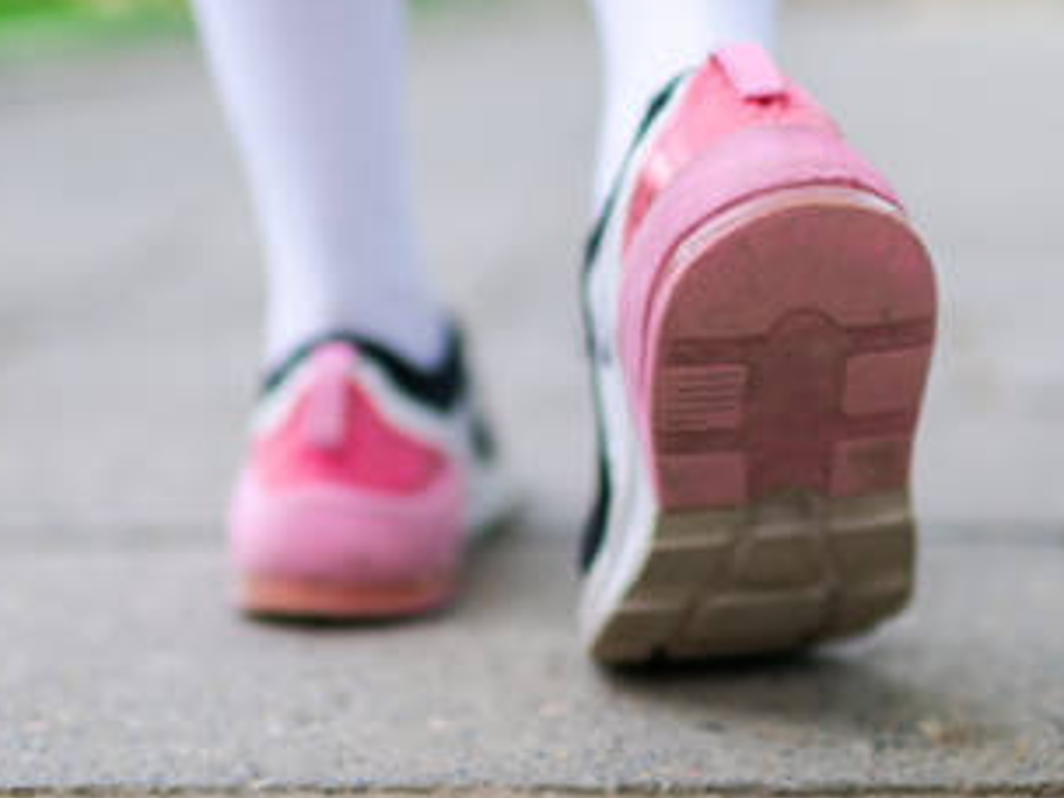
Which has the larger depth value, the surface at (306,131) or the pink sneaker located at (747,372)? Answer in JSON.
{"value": "surface at (306,131)"}
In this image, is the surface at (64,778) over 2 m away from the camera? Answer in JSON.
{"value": false}
